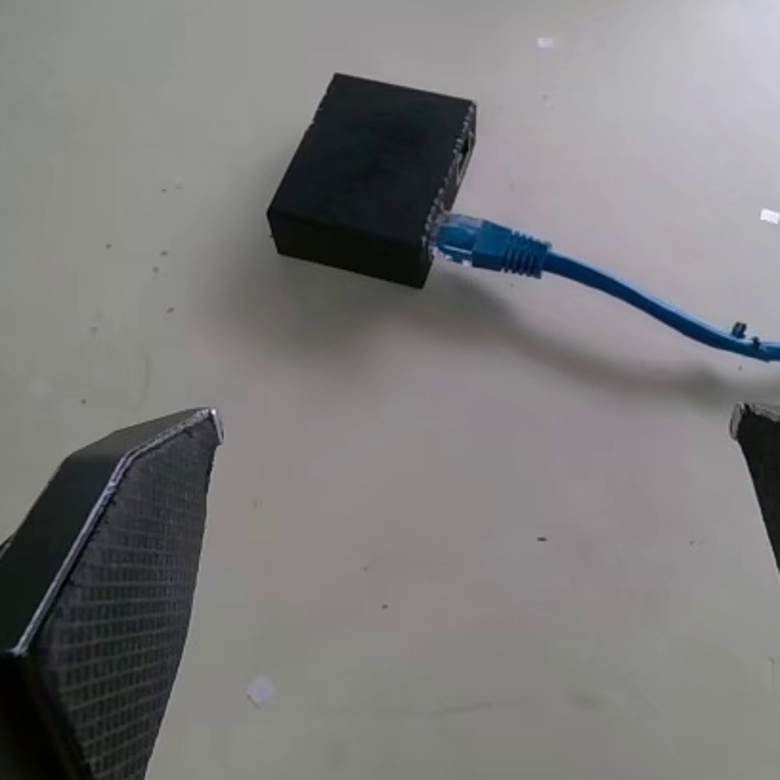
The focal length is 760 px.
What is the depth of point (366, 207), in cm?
20.2
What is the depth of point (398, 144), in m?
0.21
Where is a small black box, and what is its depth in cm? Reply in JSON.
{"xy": [373, 182], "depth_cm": 20.5}
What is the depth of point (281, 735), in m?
0.16
